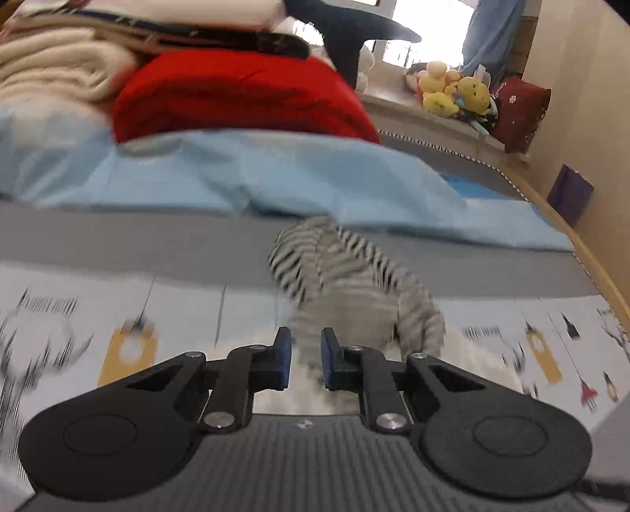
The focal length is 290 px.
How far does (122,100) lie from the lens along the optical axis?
43.7cm

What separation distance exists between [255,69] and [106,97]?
356mm

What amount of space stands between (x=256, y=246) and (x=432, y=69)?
1247 millimetres

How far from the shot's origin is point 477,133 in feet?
3.463

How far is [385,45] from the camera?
1513 millimetres

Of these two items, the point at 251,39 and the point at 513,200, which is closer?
the point at 251,39

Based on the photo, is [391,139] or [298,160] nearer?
[298,160]

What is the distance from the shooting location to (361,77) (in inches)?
38.47

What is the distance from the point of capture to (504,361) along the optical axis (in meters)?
0.365

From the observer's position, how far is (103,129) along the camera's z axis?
47.5 cm

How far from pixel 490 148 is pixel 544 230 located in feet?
1.814

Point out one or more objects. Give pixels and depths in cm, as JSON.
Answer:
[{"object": "light blue blanket", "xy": [276, 172], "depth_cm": 51.6}, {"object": "red folded cloth", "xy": [236, 94], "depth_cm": 47.0}, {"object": "hood", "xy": [335, 267], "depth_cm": 39.3}]

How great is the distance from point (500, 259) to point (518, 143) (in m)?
0.913

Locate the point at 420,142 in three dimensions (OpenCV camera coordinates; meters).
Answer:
(0.455, -0.506, 1.082)

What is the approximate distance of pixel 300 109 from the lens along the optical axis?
0.506 meters

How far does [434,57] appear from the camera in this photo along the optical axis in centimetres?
148.6

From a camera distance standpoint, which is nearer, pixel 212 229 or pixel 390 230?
pixel 212 229

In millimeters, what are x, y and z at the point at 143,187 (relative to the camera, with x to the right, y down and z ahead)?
(-323, -150, 490)
